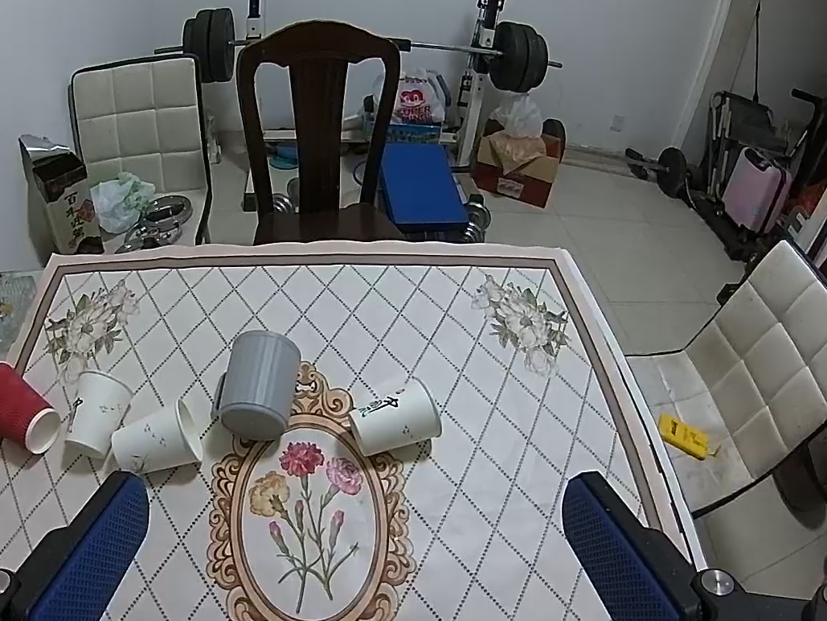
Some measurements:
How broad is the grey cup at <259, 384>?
8.1 centimetres
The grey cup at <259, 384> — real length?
11.9 centimetres
